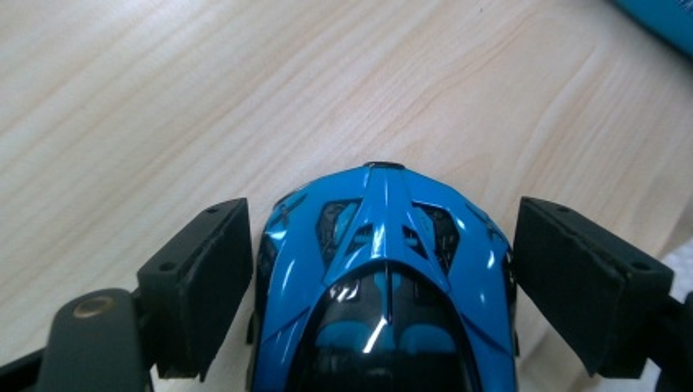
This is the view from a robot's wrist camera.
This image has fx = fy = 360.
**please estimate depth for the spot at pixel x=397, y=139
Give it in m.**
0.127

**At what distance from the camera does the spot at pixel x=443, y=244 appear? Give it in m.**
0.077

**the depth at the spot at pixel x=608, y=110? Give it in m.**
0.136

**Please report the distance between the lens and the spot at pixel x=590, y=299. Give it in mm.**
66

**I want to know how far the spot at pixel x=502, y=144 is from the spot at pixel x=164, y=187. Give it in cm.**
11.9

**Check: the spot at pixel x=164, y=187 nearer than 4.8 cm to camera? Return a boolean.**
False

